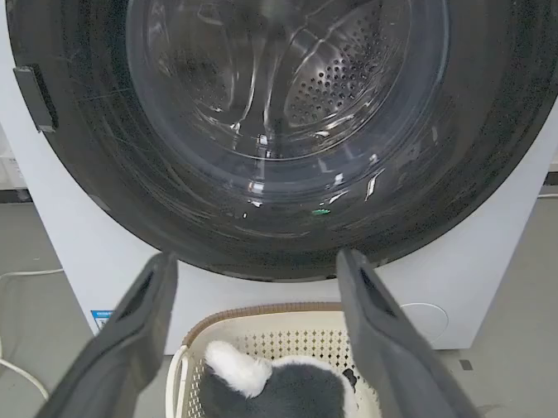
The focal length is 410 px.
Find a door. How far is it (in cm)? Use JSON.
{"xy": [488, 118], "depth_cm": 37.1}
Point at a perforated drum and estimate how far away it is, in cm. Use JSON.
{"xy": [334, 76], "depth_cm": 43.5}
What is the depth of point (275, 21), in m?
0.400
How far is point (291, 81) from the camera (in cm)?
44.0
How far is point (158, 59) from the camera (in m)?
0.411
